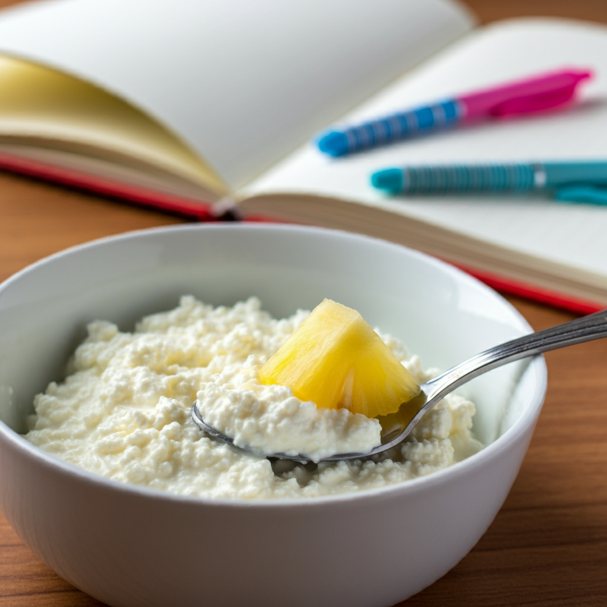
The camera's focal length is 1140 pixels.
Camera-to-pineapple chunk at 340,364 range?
Its depth is about 27.3 centimetres.
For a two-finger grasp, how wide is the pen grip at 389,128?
I'd say 0.9 centimetres.
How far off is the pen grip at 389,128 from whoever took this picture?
Its depth is about 42.2 centimetres.
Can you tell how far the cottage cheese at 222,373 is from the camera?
That's 28.6 centimetres.
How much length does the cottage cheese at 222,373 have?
10.8 centimetres or so.
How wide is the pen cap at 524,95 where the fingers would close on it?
1.3 centimetres wide.
